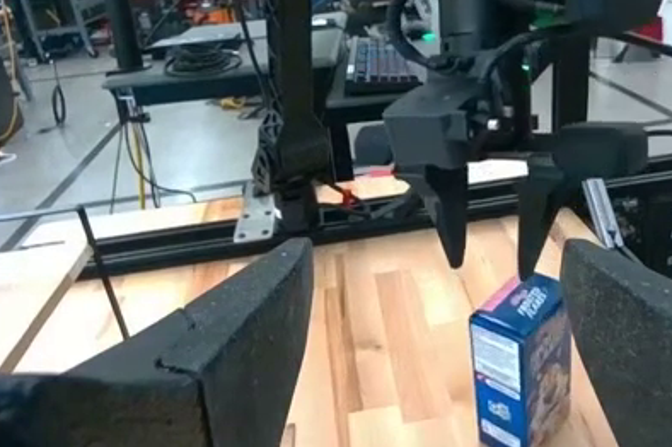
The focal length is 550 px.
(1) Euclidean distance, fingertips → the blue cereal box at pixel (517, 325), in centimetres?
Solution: 27.8 cm.
